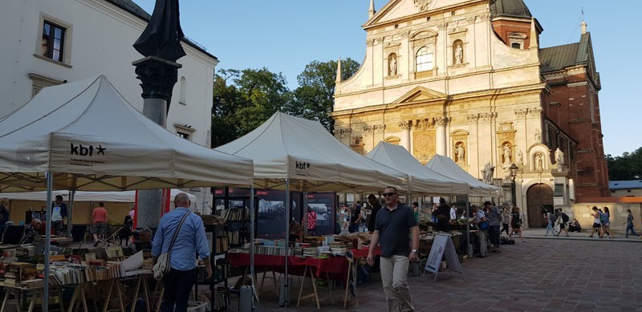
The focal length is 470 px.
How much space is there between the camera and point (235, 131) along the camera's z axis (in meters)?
41.8

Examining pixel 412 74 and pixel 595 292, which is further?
pixel 412 74

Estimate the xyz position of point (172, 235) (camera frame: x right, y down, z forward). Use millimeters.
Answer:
(-1617, 863, 5094)

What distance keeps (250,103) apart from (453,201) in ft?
66.1

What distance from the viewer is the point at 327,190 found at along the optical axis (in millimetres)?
12570

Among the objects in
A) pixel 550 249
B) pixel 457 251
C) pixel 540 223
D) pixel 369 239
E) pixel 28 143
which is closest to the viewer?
pixel 28 143

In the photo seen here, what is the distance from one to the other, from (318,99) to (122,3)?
32.9m

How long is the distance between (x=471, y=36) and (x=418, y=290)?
33200mm

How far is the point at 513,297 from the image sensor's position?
805 centimetres

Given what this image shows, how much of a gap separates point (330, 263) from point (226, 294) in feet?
5.38

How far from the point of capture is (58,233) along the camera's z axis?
14.6 meters

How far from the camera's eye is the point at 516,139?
35250 millimetres

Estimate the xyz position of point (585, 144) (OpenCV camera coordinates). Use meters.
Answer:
(26.69, -1.13, 47.31)

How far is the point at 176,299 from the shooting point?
512cm

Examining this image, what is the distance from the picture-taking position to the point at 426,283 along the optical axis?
973 cm

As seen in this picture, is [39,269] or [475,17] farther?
[475,17]

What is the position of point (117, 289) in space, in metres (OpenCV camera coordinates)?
(-2.55, 1.68, 5.87)

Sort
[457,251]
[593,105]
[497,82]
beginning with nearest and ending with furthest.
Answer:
1. [457,251]
2. [497,82]
3. [593,105]

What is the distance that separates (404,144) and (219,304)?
34669mm

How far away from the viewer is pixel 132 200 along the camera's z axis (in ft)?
53.8

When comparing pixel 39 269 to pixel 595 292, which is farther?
pixel 595 292

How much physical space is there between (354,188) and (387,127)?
29.4 m

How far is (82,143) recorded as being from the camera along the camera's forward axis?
200 inches
